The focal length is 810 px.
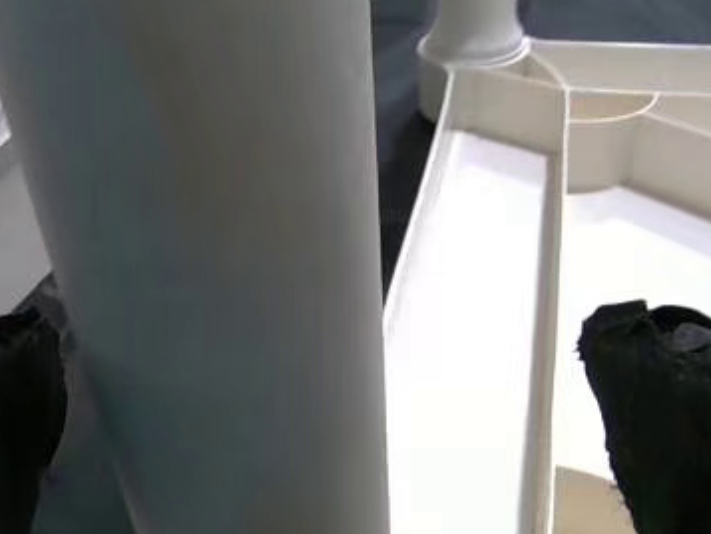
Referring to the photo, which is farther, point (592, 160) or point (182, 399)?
point (592, 160)

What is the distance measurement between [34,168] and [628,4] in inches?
20.10

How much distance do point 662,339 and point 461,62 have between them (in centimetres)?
31.7

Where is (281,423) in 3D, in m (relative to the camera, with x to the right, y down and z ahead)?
(-0.008, 0.017, 0.086)

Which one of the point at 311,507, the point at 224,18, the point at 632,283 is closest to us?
the point at 224,18

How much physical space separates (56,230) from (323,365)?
0.103 feet

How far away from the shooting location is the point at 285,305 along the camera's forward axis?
0.08 meters

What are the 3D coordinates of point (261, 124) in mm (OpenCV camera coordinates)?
(-8, -12, 69)

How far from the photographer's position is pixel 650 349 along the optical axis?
90 millimetres

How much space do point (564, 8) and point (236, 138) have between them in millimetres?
497

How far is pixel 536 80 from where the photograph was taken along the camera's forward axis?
373mm

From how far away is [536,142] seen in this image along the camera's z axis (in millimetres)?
369

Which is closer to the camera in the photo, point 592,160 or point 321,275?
point 321,275

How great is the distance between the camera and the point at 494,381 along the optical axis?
0.27 metres

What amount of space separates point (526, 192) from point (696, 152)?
0.07 meters

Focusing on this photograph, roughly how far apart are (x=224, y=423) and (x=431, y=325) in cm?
20.3

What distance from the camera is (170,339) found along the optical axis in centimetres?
8.0

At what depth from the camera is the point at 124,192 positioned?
7.2 centimetres

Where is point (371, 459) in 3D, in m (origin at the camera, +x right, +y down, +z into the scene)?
(0.002, 0.024, 0.101)

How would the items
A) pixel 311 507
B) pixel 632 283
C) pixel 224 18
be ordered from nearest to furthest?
1. pixel 224 18
2. pixel 311 507
3. pixel 632 283

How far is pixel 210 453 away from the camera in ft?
0.28

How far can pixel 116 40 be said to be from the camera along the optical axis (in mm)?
62
